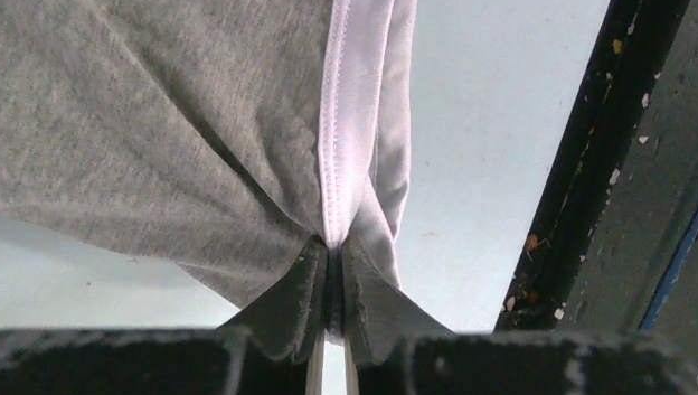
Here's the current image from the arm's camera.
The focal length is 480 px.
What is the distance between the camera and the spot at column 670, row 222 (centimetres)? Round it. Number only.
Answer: 24
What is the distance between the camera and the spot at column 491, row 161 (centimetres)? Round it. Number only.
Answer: 21
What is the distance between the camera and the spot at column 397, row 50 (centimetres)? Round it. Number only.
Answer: 17
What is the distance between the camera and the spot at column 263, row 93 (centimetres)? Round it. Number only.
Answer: 15
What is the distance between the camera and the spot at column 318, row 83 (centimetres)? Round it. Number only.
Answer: 15
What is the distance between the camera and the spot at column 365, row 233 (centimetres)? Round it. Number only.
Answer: 17
